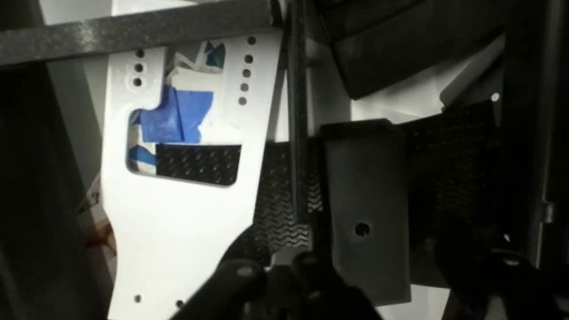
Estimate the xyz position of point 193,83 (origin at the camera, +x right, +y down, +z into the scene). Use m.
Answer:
(-0.039, -0.033, 0.191)

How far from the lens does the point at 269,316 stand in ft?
0.375

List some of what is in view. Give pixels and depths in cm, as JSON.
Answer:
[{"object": "white plate", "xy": [183, 219], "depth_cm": 19.6}]

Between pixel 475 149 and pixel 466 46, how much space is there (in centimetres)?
5.1

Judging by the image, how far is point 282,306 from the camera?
0.377 feet

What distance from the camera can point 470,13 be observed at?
176mm

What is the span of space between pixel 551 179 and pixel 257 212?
0.127 metres

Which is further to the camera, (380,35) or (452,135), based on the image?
(452,135)

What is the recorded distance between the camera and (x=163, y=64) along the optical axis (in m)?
0.185

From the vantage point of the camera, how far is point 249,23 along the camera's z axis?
14.0cm

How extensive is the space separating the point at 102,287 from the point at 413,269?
0.154 meters

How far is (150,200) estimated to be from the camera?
0.196m

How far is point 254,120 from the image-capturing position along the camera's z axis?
7.55 inches

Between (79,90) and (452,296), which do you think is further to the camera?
(452,296)

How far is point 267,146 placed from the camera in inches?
7.79

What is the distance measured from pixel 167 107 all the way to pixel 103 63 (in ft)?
0.101

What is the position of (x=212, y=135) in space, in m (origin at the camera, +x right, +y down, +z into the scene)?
(-0.033, -0.011, 0.196)

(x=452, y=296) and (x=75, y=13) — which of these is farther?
(x=452, y=296)
